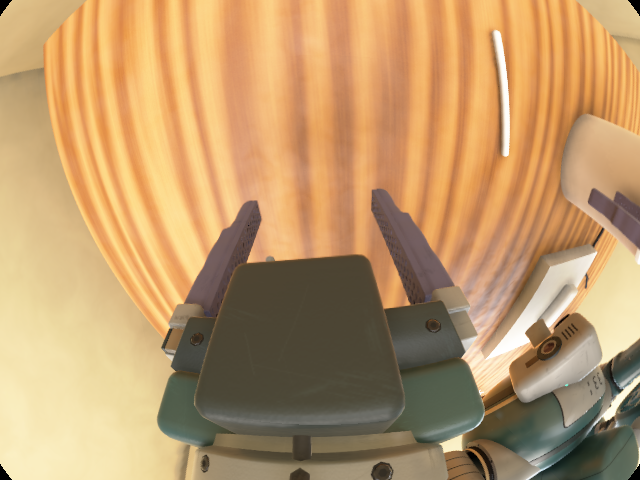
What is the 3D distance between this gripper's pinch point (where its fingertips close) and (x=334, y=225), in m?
0.12

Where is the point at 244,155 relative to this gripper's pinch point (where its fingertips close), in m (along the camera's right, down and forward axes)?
(-0.076, -0.064, 0.063)

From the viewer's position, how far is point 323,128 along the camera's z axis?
21.7 cm

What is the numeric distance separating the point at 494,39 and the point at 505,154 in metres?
0.14

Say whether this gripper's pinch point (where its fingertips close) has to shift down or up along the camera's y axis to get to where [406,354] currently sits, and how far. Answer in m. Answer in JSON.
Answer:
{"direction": "down", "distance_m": 0.054}

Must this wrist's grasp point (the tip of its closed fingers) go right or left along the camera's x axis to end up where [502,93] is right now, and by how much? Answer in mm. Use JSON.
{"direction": "right", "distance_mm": 213}

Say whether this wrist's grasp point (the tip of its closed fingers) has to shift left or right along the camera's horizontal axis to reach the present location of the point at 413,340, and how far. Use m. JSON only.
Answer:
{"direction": "right", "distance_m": 0.028}

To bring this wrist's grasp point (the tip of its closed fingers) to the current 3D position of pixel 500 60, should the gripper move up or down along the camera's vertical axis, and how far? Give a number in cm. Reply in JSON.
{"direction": "up", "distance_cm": 17.4}

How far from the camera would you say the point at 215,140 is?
218mm

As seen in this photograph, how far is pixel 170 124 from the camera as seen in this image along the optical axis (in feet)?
0.66

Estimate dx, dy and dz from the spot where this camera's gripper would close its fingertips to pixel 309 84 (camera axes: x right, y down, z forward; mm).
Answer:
(-6, -123, 24)

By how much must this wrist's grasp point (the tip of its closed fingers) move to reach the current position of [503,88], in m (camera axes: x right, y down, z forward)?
(0.212, -0.147, 0.003)

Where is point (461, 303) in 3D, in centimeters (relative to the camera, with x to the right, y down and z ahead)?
(5.0, 2.2, 7.0)

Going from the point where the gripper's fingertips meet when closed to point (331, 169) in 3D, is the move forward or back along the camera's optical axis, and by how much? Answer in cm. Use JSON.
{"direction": "forward", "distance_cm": 7.6}

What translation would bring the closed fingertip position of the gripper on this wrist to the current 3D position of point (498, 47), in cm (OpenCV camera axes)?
(20.0, -18.7, -2.5)

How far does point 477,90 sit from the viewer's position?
184 millimetres

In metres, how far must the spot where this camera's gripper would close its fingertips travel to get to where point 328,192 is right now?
0.10

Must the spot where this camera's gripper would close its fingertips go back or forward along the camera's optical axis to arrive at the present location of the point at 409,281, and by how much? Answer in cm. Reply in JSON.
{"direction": "back", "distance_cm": 7.2}
